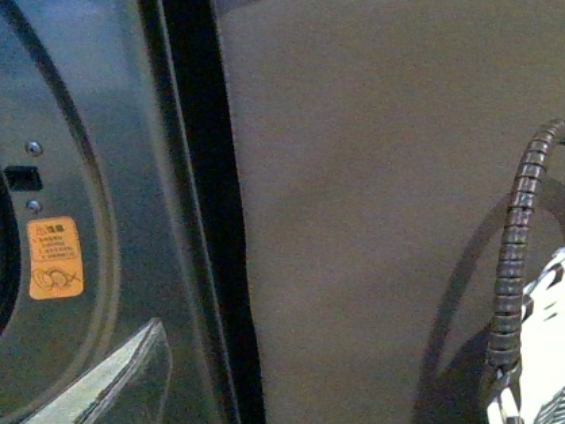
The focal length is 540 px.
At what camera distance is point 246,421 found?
0.418 m

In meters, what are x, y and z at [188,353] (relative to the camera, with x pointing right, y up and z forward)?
(-0.061, -0.093, 0.363)

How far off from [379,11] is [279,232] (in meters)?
0.143

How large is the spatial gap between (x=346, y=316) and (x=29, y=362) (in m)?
0.222

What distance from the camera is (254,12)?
0.903ft

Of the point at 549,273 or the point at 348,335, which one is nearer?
the point at 549,273

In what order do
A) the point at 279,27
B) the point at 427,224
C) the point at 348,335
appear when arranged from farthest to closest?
the point at 348,335 → the point at 427,224 → the point at 279,27

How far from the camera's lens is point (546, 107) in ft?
0.905

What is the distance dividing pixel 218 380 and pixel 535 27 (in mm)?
298

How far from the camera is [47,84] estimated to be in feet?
0.940

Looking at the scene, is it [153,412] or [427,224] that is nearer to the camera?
[153,412]

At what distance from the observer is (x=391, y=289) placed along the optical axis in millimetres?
338

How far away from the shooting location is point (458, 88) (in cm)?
27.6

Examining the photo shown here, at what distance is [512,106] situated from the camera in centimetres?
27.7

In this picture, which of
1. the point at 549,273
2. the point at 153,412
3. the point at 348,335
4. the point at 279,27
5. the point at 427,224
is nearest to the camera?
the point at 153,412

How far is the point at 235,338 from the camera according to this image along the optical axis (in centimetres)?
38.7

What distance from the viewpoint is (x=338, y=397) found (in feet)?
1.260

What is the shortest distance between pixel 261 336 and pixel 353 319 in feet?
0.218

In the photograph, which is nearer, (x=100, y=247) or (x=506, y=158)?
(x=506, y=158)

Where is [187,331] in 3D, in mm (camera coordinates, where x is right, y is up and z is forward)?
(-61, -77, 355)

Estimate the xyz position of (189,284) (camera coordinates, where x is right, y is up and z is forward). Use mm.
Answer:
(-57, -45, 340)

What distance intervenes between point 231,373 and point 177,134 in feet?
0.595

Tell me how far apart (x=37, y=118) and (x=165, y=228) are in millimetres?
89
